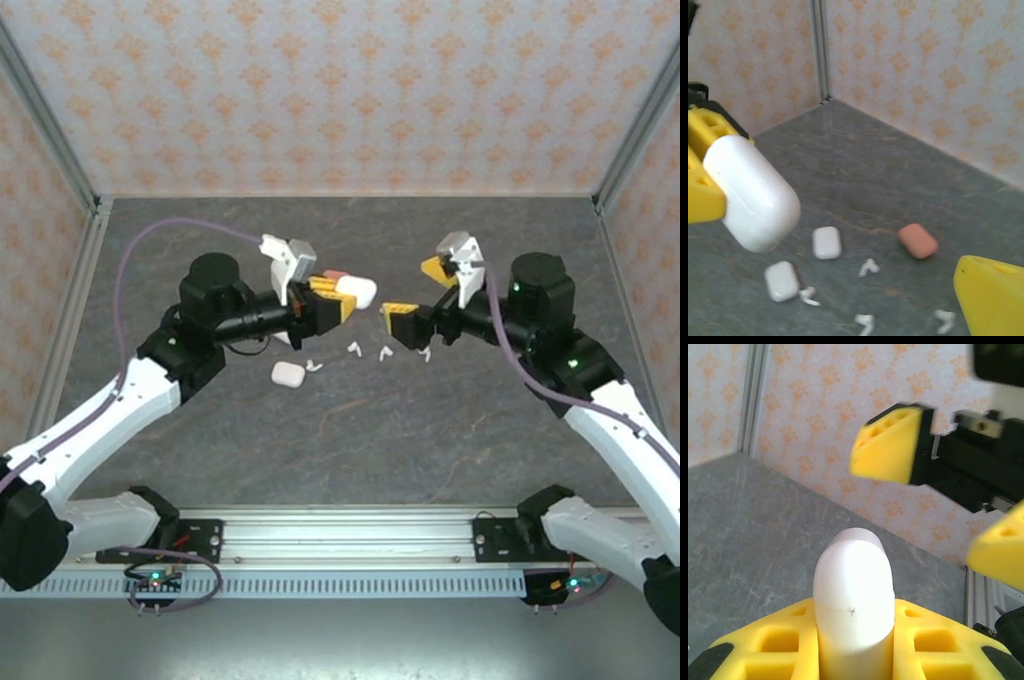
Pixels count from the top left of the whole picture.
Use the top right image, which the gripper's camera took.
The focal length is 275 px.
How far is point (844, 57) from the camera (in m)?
0.816
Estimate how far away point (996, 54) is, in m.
0.486
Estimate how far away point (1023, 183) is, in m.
0.542
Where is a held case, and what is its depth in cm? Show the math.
Position in the image: (753, 194)
Edge pixels: (707, 150), (785, 237)
Apparent size = sqrt((785 - 707)^2 + (237 - 150)^2) = 117 px
Real size: about 5.8 cm
Distance = focal length * real size / apparent size = 275 * 5.8 / 117 = 13.6 cm
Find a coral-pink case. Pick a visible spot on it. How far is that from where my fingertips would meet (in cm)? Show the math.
Where the fingertips would meet: at (819, 268), depth: about 9.3 cm
Coral-pink case: at (916, 239), depth: about 44.6 cm
Forward = object depth - fingertip depth = 44.6 - 9.3 = 35.3 cm
Right of the fingertips: about 16.2 cm
Down from the fingertips: about 8.6 cm
Total distance = sqrt(forward^2 + right^2 + down^2) = sqrt(35.3^2 + 16.2^2 + 8.6^2) = 39.8 cm
